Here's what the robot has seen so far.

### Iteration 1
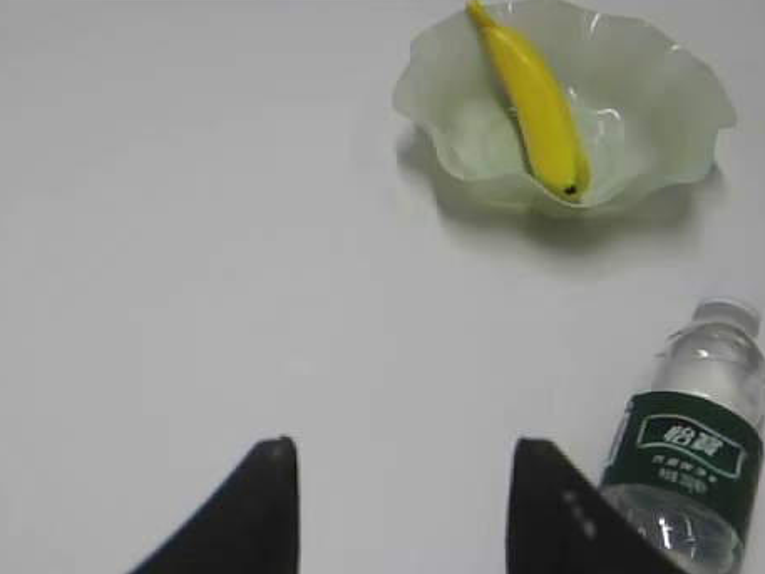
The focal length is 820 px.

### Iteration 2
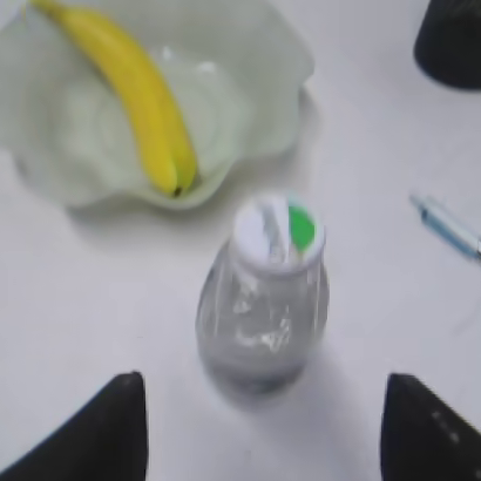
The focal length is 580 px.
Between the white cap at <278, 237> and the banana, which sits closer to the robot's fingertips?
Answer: The white cap
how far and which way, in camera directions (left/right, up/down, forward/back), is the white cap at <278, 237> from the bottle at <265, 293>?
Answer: Right 0.4 cm / up 1.9 cm / back 1.6 cm
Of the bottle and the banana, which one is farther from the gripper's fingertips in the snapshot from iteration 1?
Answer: The banana
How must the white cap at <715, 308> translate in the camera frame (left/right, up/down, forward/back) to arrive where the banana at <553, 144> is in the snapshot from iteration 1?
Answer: Left 6.7 cm / up 9.5 cm / forward 7.3 cm
